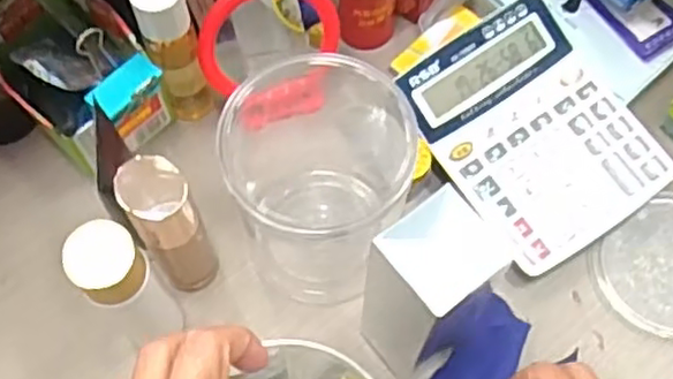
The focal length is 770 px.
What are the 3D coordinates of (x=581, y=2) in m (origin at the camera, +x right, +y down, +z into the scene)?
(0.195, -0.149, 0.621)

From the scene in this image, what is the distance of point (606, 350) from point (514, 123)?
6.89 inches

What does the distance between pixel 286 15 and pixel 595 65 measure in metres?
0.251

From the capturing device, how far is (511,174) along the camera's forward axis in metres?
0.557

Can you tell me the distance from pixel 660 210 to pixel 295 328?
285mm

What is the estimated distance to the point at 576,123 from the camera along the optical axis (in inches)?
22.51

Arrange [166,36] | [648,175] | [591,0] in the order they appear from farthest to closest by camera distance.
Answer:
[591,0], [648,175], [166,36]

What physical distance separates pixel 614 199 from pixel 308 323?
0.235m

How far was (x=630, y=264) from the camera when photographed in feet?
1.850

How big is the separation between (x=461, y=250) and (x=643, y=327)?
239mm

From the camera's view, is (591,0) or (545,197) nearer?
(545,197)

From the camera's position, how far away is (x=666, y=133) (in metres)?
0.610

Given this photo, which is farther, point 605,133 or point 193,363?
point 605,133

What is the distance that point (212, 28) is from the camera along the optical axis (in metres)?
0.533

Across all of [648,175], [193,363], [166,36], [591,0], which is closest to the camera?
[193,363]

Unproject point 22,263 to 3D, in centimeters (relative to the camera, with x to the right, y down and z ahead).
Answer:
(-22.5, 5.3, 54.6)

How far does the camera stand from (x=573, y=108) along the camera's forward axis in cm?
57.8

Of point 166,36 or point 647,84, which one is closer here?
point 166,36

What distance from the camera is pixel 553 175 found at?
0.557 meters

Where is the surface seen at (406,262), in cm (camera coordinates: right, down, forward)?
(3.3, 3.5, 36.7)

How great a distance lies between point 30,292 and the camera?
53.3 centimetres

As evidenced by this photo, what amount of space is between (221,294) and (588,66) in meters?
0.324

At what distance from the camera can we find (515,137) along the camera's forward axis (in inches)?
22.47
